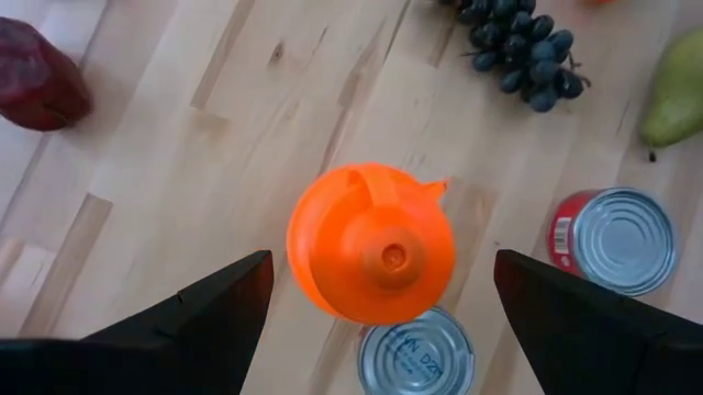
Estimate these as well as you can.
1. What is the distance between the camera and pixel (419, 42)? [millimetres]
300 millimetres
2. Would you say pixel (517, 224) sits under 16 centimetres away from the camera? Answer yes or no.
no
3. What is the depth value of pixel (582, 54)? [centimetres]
30.8 centimetres
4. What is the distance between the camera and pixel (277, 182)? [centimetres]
28.7 centimetres
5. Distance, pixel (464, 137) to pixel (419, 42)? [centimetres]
9.0 centimetres
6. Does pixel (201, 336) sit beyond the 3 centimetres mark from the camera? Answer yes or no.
yes
